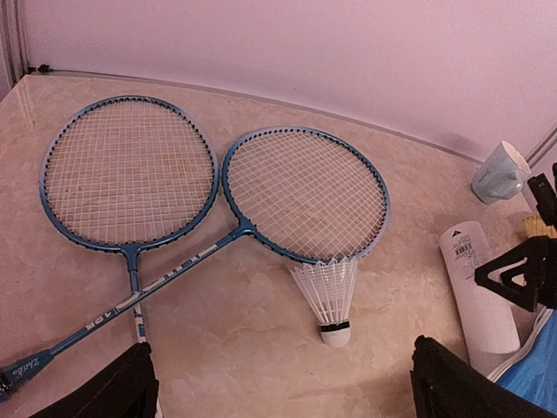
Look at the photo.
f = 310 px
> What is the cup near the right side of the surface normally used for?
Holding drinks
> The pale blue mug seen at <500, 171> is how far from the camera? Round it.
45 cm
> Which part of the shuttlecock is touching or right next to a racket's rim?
The open end of its skirt
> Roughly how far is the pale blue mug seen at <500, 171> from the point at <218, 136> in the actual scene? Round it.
48 cm
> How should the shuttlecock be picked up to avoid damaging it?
Grip it gently by its rounded base so the delicate skirt isn't bent or crushed.
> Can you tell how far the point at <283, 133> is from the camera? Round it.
42 cm
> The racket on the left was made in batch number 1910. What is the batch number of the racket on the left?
The racket on the left is from batch number 1910.
